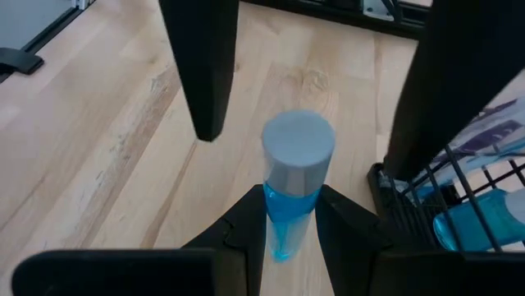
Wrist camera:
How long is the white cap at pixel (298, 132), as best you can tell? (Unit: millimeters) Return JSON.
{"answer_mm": 27}
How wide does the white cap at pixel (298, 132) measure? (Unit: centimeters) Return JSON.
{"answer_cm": 2}
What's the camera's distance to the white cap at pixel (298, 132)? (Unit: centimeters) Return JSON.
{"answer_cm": 8}
